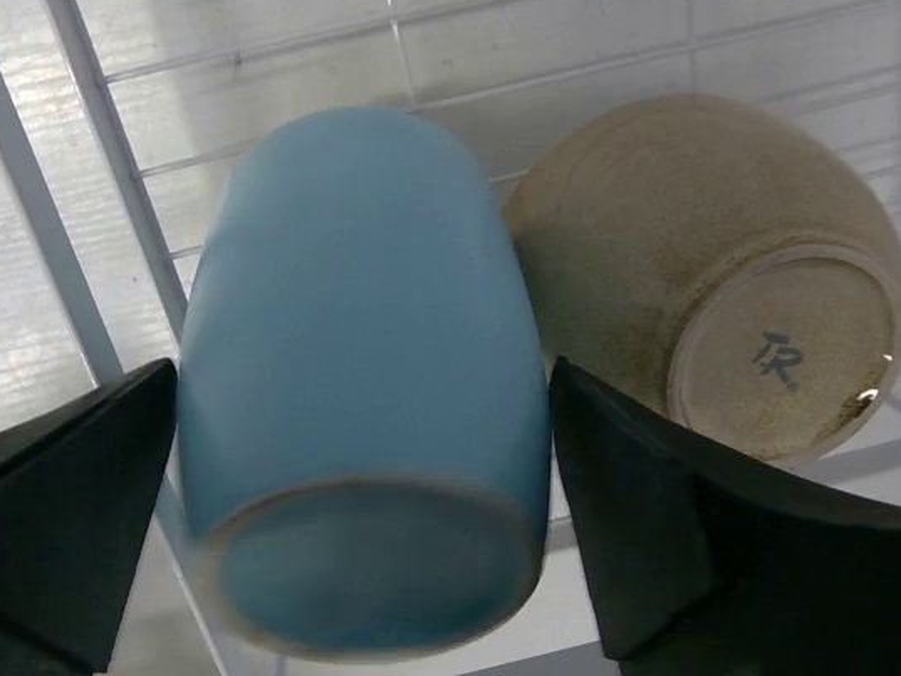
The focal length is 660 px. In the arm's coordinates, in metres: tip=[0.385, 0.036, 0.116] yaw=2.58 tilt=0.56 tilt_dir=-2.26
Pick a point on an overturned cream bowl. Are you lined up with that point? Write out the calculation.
Overturned cream bowl: pixel (707, 286)
Spot straight below the gripper: (360, 378)
Gap right in the image ≈ 0.077 m
Gap up in the image ≈ 0.021 m
Image right, in the arm's axes = (cos(yaw), sin(yaw)) = (cos(2.58), sin(2.58)) = (-0.846, 0.533)
Image up, in the arm's axes = (-sin(yaw), cos(yaw)) = (-0.533, -0.846)
Move = gap right · image right + gap up · image up = 0.077 · (-0.846, 0.533) + 0.021 · (-0.533, -0.846) = (-0.076, 0.023) m
New position = tip + move = (0.385, 0.036) + (-0.076, 0.023) = (0.309, 0.059) m
Distance to move = √((-0.076)² + 0.023²) = 0.079 m
Lined up (within 0.02 m)? 0.079 ≥ 0.02, so no
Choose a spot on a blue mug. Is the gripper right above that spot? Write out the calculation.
Blue mug: pixel (363, 368)
Spot straight below the gripper: (360, 378)
Gap right in the image ≈ 0.000 m
Gap up in the image ≈ 0.017 m
Image right, in the arm's axes = (cos(yaw), sin(yaw)) = (cos(2.58), sin(2.58)) = (-0.846, 0.533)
Image up, in the arm's axes = (-sin(yaw), cos(yaw)) = (-0.533, -0.846)
Move = gap right · image right + gap up · image up = 0.000 · (-0.846, 0.533) + 0.017 · (-0.533, -0.846) = (-0.009, -0.014) m
New position = tip + move = (0.385, 0.036) + (-0.009, -0.014) = (0.376, 0.022) m
Distance to move = √((-0.009)² + (-0.014)²) = 0.017 m
Lined up (within 0.02 m)? 0.017 < 0.02, so yes
